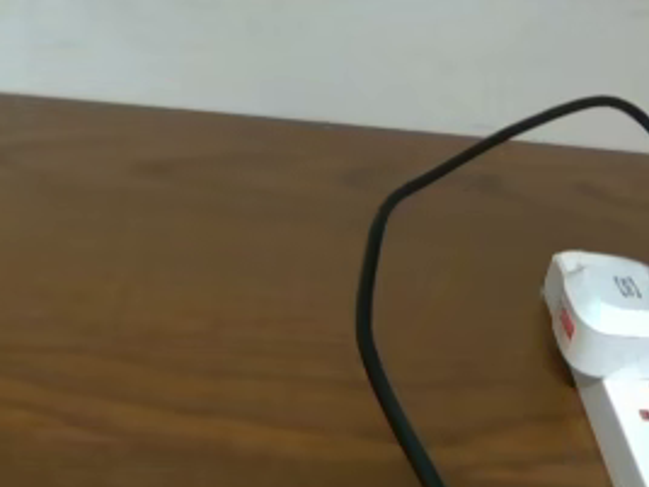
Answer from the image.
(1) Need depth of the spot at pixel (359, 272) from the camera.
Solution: 0.439m
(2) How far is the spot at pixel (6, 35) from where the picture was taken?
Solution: 0.582m
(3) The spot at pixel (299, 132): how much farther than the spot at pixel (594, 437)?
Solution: 0.247m
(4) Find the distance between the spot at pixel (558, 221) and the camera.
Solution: 0.508m
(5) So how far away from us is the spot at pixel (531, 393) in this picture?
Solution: 0.364m
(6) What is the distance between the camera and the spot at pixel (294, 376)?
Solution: 0.361m
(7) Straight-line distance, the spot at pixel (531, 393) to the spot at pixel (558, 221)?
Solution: 0.176m
